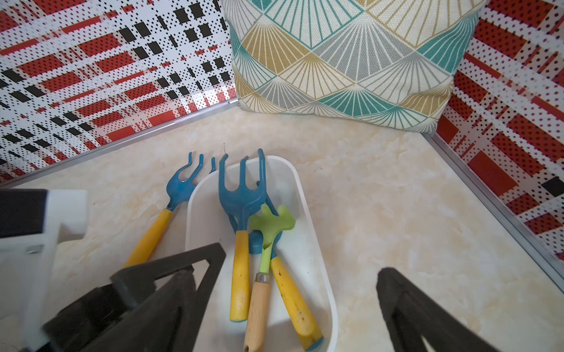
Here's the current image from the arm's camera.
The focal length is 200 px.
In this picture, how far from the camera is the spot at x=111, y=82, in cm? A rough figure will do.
44
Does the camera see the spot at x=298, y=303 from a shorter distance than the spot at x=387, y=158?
yep
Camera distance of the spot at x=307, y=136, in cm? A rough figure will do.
40
